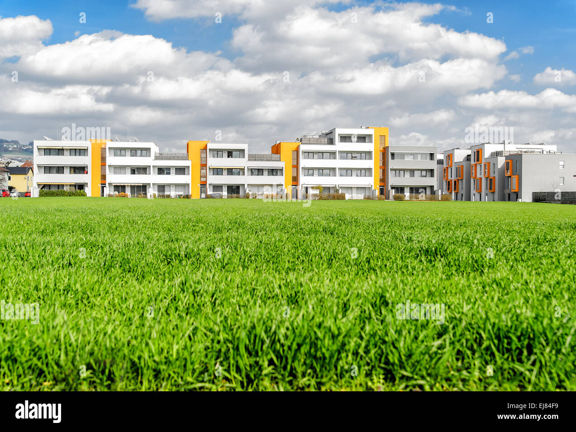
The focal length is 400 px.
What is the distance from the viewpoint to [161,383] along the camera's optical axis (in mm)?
2148

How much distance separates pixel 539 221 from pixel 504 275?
10.3 metres

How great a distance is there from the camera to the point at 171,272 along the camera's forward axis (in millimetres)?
4430

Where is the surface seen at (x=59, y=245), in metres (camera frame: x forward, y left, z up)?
(6.20, 3.51, -0.45)

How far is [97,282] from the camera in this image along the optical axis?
390cm

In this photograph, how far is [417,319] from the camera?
2.75 meters

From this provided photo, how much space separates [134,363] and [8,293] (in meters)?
2.00

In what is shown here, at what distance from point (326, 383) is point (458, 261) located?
11.5ft

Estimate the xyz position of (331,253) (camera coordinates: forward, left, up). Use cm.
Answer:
(553, -59, -52)

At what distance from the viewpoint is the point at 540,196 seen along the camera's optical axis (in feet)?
214

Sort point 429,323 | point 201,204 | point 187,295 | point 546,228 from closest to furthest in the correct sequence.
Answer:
point 429,323 → point 187,295 → point 546,228 → point 201,204

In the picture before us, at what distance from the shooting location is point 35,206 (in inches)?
854

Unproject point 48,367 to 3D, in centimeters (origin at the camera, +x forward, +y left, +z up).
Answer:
(224, 133, -84)

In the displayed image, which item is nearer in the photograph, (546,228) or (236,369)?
(236,369)

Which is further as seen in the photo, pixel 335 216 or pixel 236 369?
pixel 335 216

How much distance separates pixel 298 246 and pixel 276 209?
15099 mm

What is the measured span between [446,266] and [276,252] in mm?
2228

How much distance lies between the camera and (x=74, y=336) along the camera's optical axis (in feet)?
8.06

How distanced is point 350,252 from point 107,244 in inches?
147

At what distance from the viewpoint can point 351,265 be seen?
4.86m

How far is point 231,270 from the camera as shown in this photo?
457 cm

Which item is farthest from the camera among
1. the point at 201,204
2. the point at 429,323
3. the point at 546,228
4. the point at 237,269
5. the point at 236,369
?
the point at 201,204

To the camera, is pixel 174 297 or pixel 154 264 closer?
pixel 174 297
